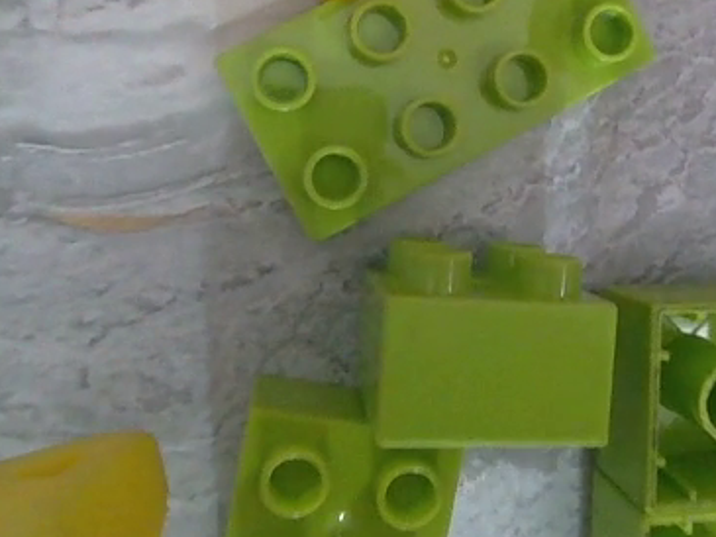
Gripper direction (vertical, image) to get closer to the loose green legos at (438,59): up.
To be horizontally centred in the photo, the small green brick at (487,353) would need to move left.
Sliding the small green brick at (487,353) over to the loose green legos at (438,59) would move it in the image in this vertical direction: up.
